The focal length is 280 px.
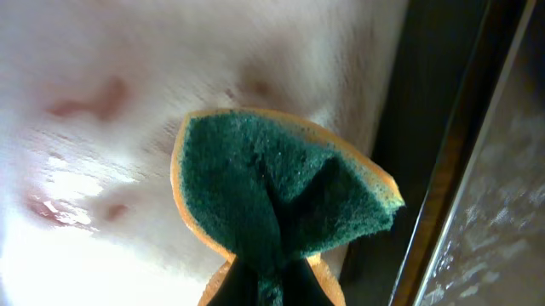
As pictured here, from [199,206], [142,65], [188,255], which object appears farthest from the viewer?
[188,255]

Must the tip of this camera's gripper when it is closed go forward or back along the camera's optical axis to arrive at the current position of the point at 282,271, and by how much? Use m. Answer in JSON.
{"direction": "back", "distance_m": 0.027}

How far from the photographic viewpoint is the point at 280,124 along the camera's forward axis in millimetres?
78

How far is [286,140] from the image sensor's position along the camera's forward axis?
0.078 m

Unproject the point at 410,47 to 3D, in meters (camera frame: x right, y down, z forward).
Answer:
(0.055, -0.043, 0.110)

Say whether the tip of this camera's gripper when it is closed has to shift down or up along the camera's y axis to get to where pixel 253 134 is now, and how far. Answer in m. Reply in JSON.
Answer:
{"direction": "up", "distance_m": 0.039}

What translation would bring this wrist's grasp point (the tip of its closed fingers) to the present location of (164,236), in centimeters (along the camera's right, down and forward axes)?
(-4.9, 0.5, 3.2)

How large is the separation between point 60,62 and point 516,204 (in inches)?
8.70

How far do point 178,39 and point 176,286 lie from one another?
11.4cm

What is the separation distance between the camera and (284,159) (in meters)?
0.078

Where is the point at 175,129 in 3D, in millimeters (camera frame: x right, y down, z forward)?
(-40, -10, 113)

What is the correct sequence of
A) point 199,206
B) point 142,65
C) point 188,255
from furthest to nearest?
point 188,255, point 142,65, point 199,206

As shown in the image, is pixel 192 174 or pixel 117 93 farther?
pixel 117 93

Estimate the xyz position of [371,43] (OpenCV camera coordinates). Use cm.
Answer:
(3.9, -4.4, 10.9)

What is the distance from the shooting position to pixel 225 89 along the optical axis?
0.110 metres

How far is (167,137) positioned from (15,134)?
0.195ft

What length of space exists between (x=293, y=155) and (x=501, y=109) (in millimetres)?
115

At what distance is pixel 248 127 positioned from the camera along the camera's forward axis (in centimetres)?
7.8

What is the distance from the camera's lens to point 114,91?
108 millimetres

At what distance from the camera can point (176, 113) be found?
0.111 metres

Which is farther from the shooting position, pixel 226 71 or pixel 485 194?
pixel 485 194

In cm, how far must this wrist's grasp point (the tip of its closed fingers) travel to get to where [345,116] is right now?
6.3

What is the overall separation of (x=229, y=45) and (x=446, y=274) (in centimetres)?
16.5

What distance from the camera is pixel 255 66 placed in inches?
4.26

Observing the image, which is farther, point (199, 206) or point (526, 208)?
point (526, 208)

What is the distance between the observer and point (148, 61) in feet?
0.345

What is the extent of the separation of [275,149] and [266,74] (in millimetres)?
44
